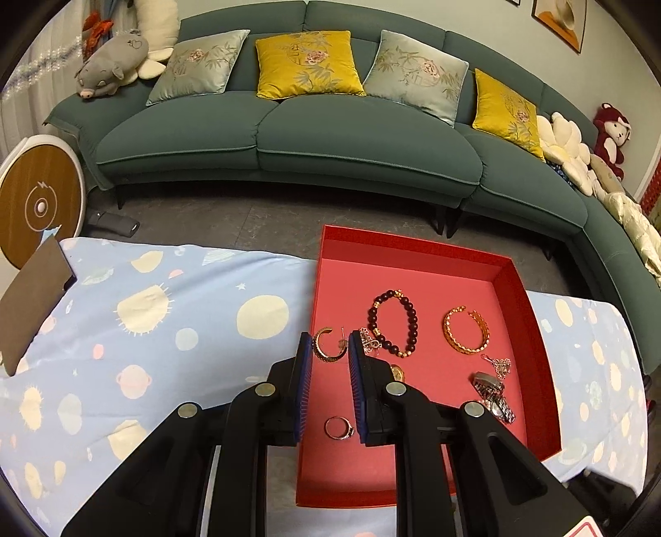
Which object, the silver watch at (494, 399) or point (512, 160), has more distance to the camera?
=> point (512, 160)
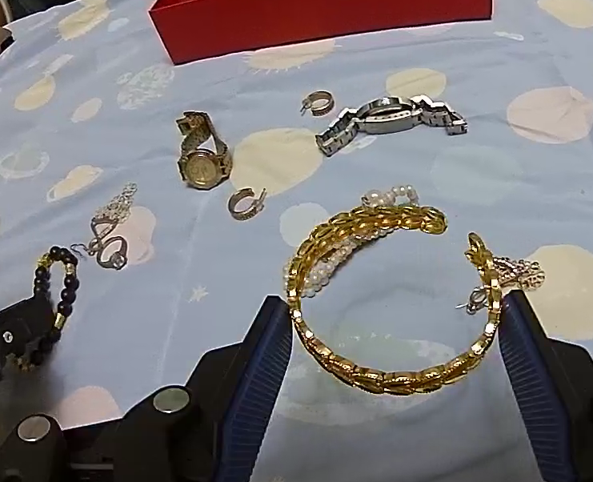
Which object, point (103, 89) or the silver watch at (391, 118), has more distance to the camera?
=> point (103, 89)
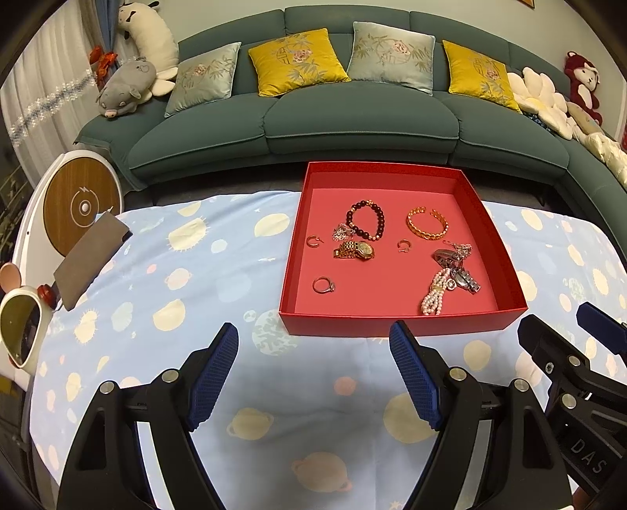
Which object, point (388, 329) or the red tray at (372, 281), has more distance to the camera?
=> red tray at (372, 281)
